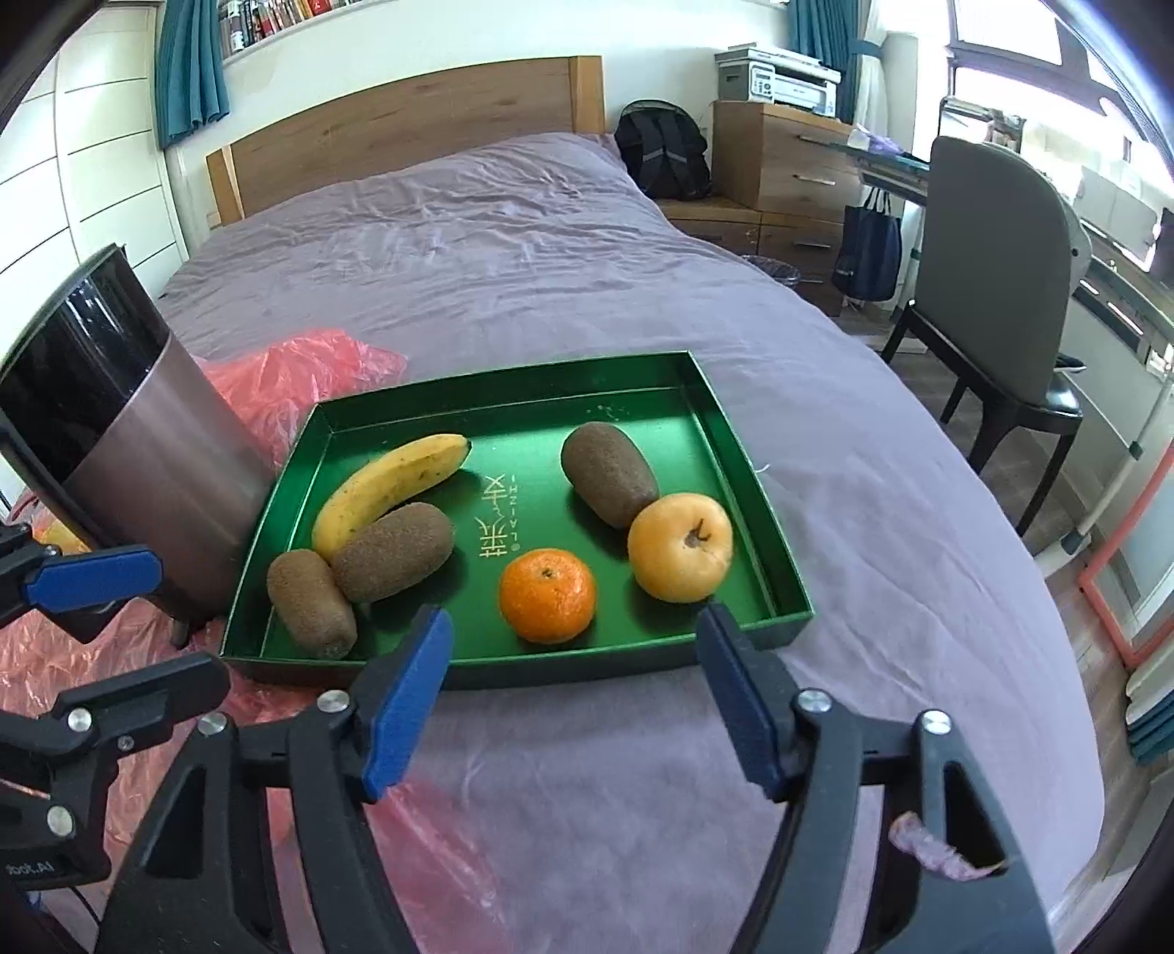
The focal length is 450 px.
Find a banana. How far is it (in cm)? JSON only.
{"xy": [390, 483], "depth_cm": 26.3}
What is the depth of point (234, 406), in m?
0.324
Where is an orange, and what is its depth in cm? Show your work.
Position in the image: (547, 598)
Opposite edges: (498, 596), (596, 596)
Apparent size = 596 − 498 = 98 px
Real size ≈ 4.5 cm
Depth = focal length × real size ÷ apparent size = 450 × 4.5 ÷ 98 = 20.7 cm
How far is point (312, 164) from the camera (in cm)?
113.1
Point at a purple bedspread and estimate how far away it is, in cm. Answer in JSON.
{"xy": [512, 244], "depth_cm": 63.5}
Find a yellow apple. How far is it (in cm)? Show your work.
Position in the image: (681, 547)
Opposite edges: (681, 492), (681, 603)
Apparent size = 603 − 492 = 111 px
Real size ≈ 5.2 cm
Depth = focal length × real size ÷ apparent size = 450 × 5.2 ÷ 111 = 21.1 cm
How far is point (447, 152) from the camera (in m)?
1.229
